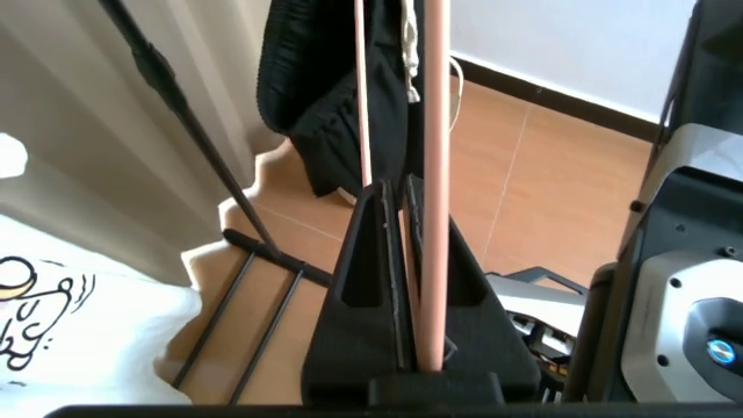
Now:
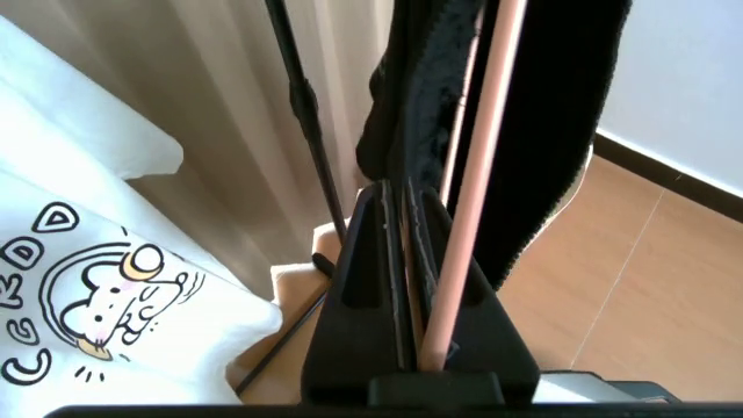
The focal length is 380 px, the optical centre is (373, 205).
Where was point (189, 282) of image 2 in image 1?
[77, 287]
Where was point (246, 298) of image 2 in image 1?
[155, 289]
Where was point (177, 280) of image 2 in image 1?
[60, 288]
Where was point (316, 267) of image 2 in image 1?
[230, 243]
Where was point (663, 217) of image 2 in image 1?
[532, 129]
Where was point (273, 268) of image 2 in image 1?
[184, 255]
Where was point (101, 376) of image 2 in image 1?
out of view
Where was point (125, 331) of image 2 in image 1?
[11, 357]
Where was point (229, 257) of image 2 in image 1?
[121, 251]
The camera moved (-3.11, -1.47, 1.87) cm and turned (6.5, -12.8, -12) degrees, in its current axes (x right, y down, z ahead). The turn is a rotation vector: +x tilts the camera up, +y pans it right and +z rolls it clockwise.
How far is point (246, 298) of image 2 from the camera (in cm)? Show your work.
Same point in image 1: (155, 289)
Lens distortion: small
Corrected for the turn = (155, 289) rotated by (-6.5, 12.8, 12) degrees = (237, 289)
Shift in x = 237 − 246 = -9 px, too small to triangulate
Depth by eye ≈ 66.4 cm
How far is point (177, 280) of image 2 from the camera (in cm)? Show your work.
Same point in image 1: (60, 288)
Lens distortion: too large to triangulate
Depth by eye ≈ 49.8 cm
